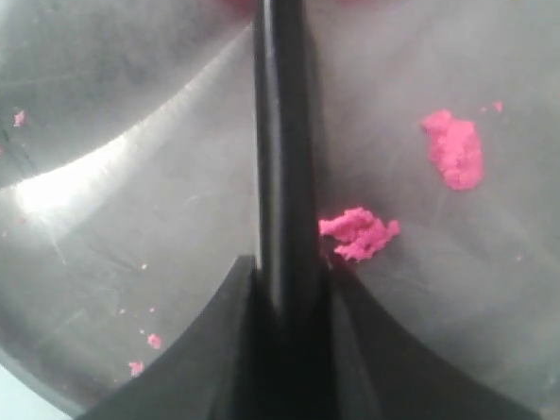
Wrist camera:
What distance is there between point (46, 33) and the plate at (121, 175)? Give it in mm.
approx. 50 mm
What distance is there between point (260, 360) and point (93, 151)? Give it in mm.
approx. 82 mm
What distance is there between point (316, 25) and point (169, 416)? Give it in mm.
approx. 104 mm
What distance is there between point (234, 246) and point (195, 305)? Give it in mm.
approx. 20 mm
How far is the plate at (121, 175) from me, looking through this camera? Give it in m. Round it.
approx. 0.14 m
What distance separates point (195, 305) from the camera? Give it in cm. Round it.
approx. 13 cm
